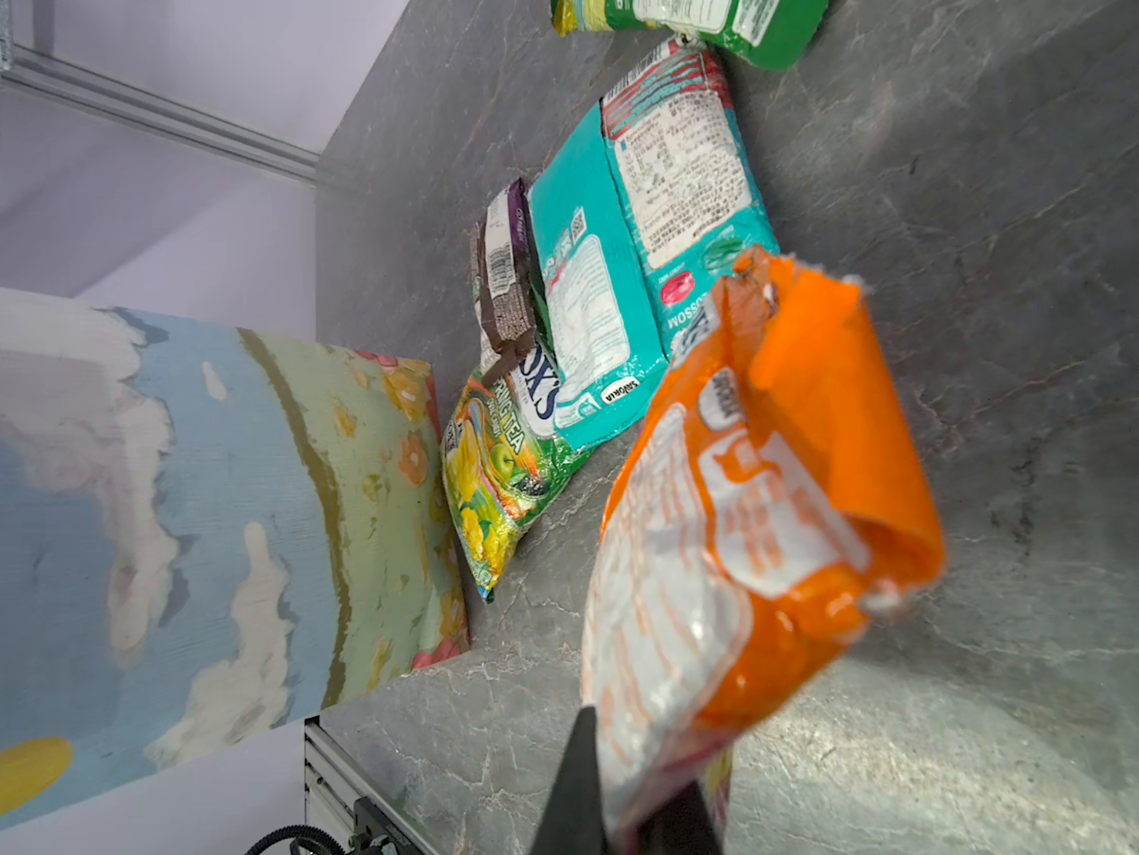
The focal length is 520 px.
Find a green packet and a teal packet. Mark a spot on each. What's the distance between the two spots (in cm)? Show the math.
Green packet: at (764, 27), depth ≈ 19.5 cm
Teal packet: at (605, 336), depth ≈ 22.7 cm
Difference across the image ≈ 11.9 cm
Depth difference = 22.7 - 19.5 = 3.2 cm
Total distance = sqrt(difference across the image^2 + depth difference^2) = sqrt(11.9^2 + 3.2^2) = 12.3 cm
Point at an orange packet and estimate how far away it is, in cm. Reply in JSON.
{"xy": [729, 487], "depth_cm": 6.5}
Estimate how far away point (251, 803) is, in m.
0.651
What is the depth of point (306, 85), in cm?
62.4
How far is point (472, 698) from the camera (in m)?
0.382
